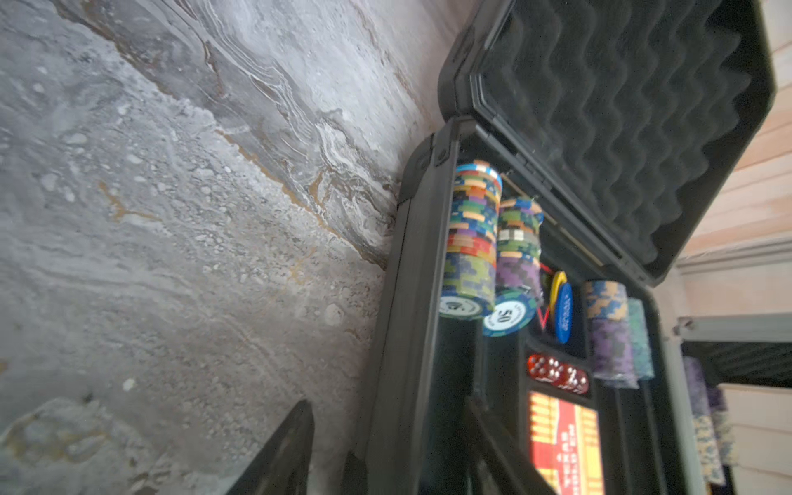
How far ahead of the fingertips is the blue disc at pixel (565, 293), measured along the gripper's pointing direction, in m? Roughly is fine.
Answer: 0.13 m or so.
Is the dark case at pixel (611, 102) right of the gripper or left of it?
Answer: The answer is right.
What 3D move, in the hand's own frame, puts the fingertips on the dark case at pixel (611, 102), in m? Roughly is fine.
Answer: In the gripper frame, the offset from the fingertips to the dark case at pixel (611, 102) is 0.17 m to the right, 0.09 m up and 0.18 m forward.
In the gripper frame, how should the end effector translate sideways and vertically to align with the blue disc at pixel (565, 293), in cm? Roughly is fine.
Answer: Aligning the claw with the blue disc at pixel (565, 293) in the tool frame takes 15 cm to the right and 4 cm down.
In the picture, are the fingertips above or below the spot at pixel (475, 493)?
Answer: The fingertips appear above the spot at pixel (475, 493) in the picture.
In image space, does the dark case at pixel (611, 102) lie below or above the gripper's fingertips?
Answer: In the picture, the dark case at pixel (611, 102) is above the gripper's fingertips.
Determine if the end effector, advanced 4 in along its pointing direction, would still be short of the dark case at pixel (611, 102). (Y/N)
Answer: Y
